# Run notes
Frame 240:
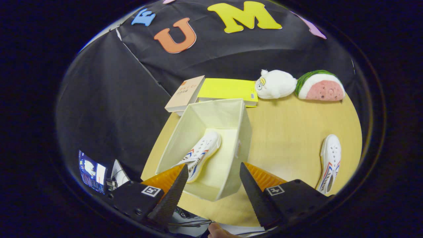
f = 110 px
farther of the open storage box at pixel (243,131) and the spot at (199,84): the spot at (199,84)
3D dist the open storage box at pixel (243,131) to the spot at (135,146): 38 inches
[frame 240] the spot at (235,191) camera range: 9 inches
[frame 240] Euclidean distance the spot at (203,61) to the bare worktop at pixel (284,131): 26 inches
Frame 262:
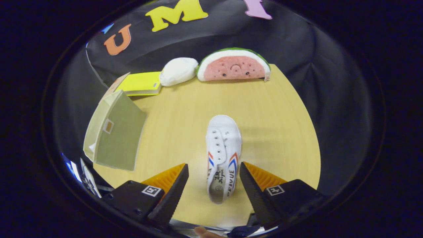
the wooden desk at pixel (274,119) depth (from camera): 11 inches
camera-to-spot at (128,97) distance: 11 inches
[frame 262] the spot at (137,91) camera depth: 15 inches
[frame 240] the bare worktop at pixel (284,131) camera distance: 13 inches
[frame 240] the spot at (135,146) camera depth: 30 inches
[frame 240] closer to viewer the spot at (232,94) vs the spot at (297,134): the spot at (297,134)
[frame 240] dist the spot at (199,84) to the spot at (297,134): 20 inches
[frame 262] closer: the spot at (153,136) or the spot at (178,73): the spot at (153,136)
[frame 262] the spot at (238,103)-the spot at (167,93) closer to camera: the spot at (238,103)
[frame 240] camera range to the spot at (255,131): 15 inches
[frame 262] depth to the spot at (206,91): 16 inches
